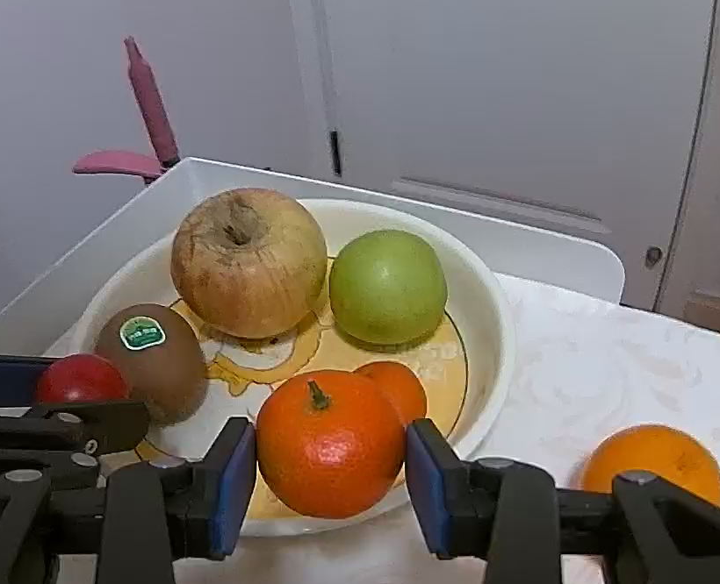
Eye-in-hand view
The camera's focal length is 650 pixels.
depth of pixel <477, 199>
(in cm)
About 137.1 cm
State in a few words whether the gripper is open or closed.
Partly open, around an orange fruit.
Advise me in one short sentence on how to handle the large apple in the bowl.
Grip it gently around its sides so it doesn't bruise.
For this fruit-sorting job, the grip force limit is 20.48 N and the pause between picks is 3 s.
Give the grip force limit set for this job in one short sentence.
The grip force limit is 20.48 N.
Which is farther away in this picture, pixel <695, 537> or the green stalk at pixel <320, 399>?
The green stalk at pixel <320, 399>
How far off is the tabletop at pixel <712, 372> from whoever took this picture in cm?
About 28.3 cm
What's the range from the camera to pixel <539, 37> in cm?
About 107.4 cm
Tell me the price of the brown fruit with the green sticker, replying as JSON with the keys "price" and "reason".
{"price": null, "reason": "The price can't be told from the photo."}
